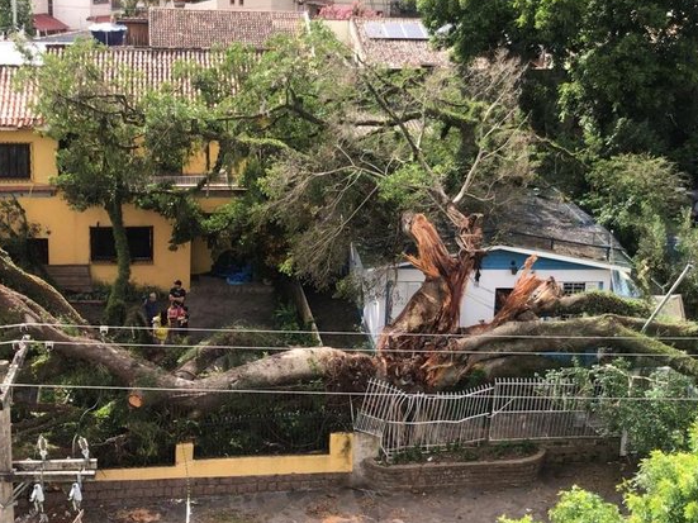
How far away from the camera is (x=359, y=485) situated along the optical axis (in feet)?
59.5

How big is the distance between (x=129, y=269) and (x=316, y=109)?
5.32m

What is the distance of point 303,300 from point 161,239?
391 centimetres

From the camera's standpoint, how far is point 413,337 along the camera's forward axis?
61.8ft

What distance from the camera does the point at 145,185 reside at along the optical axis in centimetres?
2384

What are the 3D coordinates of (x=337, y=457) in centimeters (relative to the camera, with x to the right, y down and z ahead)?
(-18, 314, 1805)

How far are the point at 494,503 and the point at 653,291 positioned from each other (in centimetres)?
667

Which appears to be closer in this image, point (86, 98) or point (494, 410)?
point (494, 410)

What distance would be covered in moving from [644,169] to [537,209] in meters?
2.65

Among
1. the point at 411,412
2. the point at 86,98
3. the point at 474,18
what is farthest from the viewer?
the point at 474,18

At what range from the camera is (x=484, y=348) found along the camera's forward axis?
18844mm

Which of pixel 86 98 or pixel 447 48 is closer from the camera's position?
pixel 86 98

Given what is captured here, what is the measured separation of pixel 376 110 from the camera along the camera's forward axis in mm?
23056

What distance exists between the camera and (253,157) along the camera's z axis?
902 inches

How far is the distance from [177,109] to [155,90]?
8.50ft

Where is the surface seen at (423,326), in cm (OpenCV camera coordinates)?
(126, 109, 1897)

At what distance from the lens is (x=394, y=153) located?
2177cm

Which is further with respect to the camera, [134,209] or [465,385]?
[134,209]

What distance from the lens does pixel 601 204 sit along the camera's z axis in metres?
25.8

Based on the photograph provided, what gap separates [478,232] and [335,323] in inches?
214

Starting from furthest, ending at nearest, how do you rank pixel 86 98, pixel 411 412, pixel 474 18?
pixel 474 18
pixel 86 98
pixel 411 412

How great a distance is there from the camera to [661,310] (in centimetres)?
2098

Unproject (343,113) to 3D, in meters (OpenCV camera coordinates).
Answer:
(-0.10, -2.92, 22.23)
